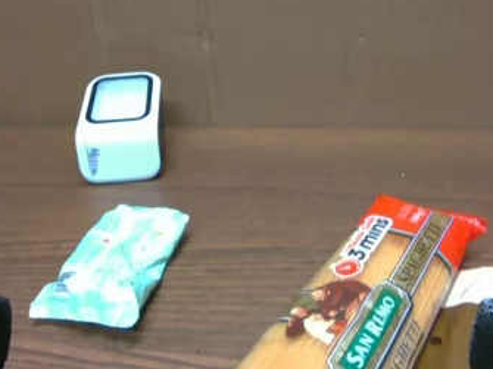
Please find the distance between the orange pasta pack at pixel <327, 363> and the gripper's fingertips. About 19.1 centimetres from the orange pasta pack at pixel <327, 363>.
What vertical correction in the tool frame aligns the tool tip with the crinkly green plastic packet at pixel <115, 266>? In gripper coordinates, the vertical correction needed to align with the crinkly green plastic packet at pixel <115, 266> is 15.6 centimetres down.
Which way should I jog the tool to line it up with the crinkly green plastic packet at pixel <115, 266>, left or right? Left!
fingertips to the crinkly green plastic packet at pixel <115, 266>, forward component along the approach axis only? Approx. 21.4 centimetres.
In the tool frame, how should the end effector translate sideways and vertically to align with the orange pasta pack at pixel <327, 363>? In the gripper's own frame, pointing the fingers straight at the orange pasta pack at pixel <327, 363> calls for a shift of 4.9 centimetres right and 14.3 centimetres down.
